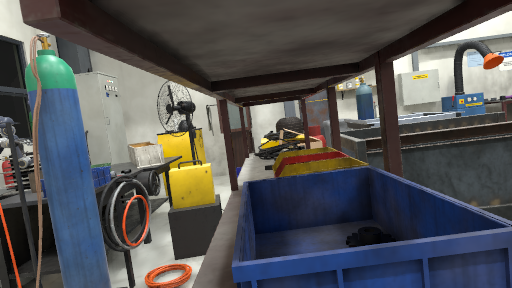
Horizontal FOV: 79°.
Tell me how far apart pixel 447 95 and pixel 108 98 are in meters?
6.390

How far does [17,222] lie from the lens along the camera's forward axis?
94.02 inches

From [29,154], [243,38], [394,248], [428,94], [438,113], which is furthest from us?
[428,94]

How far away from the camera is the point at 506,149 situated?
220.8 cm

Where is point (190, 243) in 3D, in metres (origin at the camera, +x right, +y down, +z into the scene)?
(-0.560, 0.850, 2.662)

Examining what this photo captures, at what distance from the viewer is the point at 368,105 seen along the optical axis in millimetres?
4804

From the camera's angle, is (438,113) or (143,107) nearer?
(438,113)

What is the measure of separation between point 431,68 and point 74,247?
673.7cm

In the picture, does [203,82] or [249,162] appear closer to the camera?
[203,82]

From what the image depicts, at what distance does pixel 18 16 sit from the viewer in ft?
17.100

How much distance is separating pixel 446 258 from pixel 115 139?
5412mm

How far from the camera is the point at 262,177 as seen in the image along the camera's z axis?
4.695 ft

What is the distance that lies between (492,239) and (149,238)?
127.28 inches

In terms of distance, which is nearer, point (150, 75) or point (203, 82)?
point (203, 82)

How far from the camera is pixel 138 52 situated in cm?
35.9

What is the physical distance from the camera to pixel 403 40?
584mm

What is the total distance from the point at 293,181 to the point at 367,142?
1.731m

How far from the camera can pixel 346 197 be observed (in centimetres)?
72.4

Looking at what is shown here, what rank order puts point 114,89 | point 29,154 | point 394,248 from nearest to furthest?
point 394,248 → point 29,154 → point 114,89

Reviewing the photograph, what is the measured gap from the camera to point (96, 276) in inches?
71.31

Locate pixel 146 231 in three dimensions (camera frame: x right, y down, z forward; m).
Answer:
(-0.848, 0.678, 2.412)

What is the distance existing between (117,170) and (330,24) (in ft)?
10.810

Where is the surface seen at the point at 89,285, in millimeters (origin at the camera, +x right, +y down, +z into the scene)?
(-953, 810, 1784)
